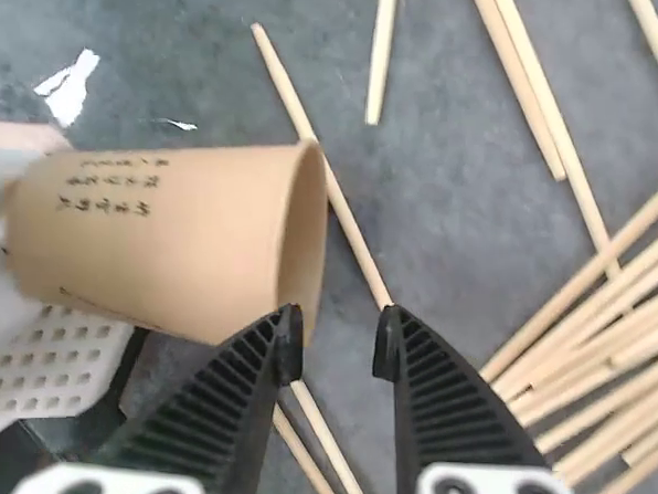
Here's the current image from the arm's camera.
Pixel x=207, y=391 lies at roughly 9.7 centimeters from the camera.
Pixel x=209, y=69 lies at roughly 19.0 centimeters from the camera.
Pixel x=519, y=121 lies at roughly 18.9 centimeters from the camera.
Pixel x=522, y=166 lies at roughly 19.2 centimeters from the camera.
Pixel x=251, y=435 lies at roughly 9.6 centimeters from the camera.
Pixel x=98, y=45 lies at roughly 18.9 centimeters from the camera.
